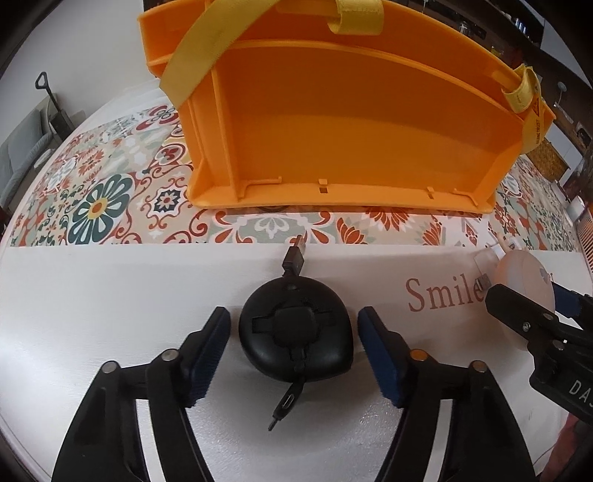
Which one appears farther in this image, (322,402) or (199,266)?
(199,266)

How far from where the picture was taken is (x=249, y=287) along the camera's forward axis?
136mm

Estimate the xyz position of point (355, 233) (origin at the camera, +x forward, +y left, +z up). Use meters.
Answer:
(0.160, -0.045, 0.014)

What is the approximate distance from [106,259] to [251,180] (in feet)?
0.444

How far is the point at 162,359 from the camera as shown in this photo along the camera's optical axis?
0.068m

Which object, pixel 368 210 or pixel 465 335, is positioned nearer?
pixel 465 335

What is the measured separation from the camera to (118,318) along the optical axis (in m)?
0.117

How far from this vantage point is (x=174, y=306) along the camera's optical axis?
126 millimetres

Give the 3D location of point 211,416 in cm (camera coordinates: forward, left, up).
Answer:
(9.5, 4.5, -9.0)

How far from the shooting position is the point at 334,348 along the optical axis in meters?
0.097

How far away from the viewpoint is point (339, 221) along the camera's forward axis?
0.540ft

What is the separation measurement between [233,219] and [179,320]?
81 millimetres

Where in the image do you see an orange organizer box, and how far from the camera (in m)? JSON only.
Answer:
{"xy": [345, 122], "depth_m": 0.115}

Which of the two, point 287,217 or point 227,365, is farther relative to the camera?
point 287,217

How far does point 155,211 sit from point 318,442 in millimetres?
202

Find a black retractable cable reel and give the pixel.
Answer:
(295, 336)

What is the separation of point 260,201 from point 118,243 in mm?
125

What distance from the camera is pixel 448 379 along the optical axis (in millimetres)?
61

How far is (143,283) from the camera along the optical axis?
0.432 feet
